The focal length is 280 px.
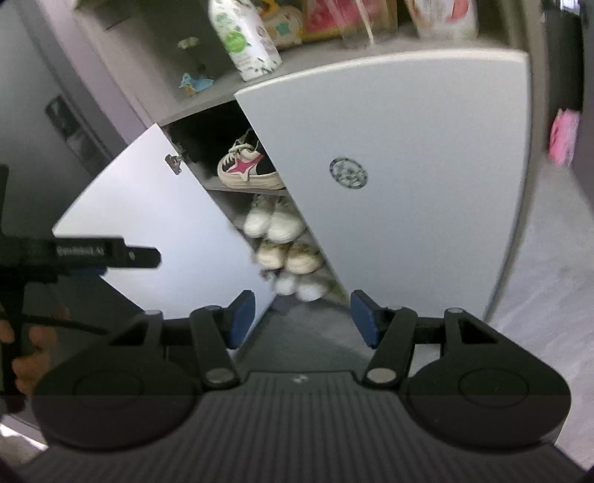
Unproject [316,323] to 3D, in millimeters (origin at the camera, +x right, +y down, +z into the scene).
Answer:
(58, 338, 1097)

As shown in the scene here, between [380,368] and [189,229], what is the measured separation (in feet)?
2.469

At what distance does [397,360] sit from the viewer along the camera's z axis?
6.4cm

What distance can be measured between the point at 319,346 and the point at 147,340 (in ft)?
3.389

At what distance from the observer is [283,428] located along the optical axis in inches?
1.68

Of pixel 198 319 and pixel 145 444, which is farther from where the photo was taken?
pixel 198 319

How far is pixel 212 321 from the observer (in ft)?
0.284

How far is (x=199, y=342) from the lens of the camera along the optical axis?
72 millimetres

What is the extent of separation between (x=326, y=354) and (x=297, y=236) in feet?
1.765

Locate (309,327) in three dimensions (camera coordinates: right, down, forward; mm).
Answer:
(33, 358, 1093)

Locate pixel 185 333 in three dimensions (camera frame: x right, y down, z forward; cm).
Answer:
(-3.8, 3.1, 8.2)

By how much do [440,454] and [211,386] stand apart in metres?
0.050

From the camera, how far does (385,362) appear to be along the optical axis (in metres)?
0.064

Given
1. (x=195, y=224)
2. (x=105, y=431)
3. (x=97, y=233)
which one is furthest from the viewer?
(x=195, y=224)

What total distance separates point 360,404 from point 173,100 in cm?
75.8

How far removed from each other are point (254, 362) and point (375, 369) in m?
1.135

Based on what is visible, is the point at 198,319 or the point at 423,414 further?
the point at 198,319

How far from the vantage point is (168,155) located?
62.0 centimetres

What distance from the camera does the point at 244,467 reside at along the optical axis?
3.3 cm

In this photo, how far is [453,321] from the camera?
0.079 m

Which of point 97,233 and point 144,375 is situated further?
point 97,233

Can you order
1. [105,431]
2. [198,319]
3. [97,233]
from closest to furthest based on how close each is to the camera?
[105,431], [198,319], [97,233]

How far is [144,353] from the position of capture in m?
0.060
